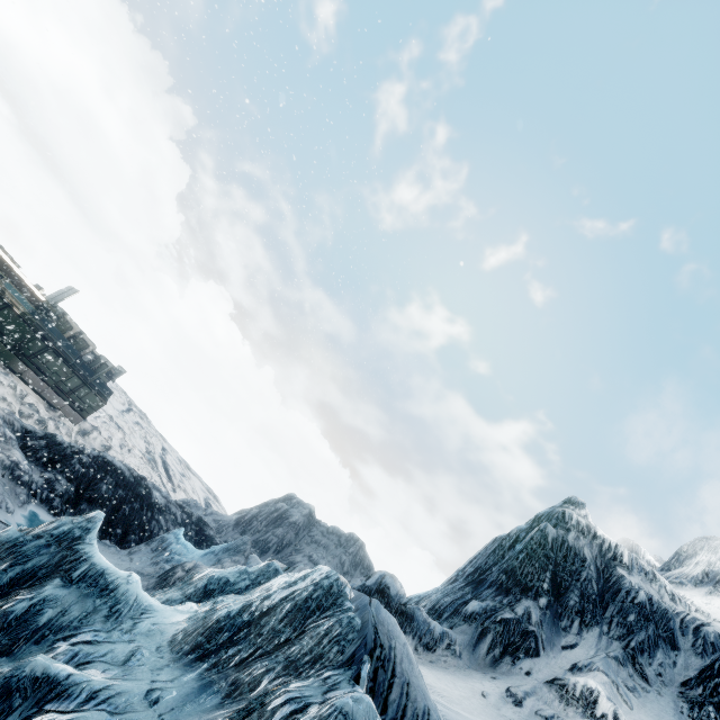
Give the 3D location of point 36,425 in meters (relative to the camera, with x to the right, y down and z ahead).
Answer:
(-20.33, 4.14, 22.62)

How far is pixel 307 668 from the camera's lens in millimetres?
4180

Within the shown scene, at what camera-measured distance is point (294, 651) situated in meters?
4.37

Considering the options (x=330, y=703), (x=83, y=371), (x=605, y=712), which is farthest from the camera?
(x=83, y=371)

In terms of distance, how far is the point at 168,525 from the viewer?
23.1m

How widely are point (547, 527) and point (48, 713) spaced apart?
73.0 feet

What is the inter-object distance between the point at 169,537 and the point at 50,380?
18.7 meters

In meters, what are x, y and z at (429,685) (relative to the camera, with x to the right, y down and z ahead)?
(2.15, 10.12, 11.19)

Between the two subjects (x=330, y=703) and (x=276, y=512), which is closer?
(x=330, y=703)

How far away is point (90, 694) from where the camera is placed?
139 inches

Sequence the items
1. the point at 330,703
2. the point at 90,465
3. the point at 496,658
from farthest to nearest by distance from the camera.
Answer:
the point at 90,465
the point at 496,658
the point at 330,703

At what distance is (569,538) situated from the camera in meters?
20.1

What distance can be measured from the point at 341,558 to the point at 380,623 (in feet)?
114

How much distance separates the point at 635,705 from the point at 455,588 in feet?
26.1

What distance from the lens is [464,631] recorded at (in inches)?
611

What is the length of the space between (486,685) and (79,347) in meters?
33.5

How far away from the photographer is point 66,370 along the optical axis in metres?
26.8

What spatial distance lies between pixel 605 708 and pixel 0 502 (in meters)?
21.4

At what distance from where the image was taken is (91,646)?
410cm

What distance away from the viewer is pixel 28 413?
73.6 feet

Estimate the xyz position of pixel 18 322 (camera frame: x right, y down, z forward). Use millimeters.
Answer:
(-22881, -2526, 24125)

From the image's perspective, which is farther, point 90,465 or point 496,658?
point 90,465

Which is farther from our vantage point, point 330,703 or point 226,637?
point 226,637
